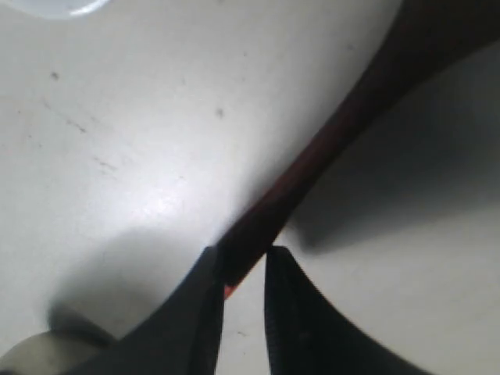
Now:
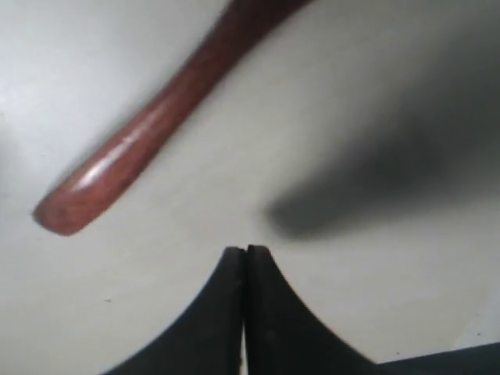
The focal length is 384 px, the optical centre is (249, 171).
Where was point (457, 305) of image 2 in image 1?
out of view
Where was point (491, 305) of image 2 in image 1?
out of view
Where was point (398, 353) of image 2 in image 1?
out of view
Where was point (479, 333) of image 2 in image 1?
out of view
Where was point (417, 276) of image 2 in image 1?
out of view
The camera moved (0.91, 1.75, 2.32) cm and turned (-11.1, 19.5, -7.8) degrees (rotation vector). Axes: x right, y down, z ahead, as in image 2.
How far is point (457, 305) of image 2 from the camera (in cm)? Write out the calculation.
Match in image 1: out of view, so can't triangulate
Estimated depth ≈ 14.5 cm
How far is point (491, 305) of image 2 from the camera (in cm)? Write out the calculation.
Match in image 1: out of view, so can't triangulate
Estimated depth ≈ 14.3 cm
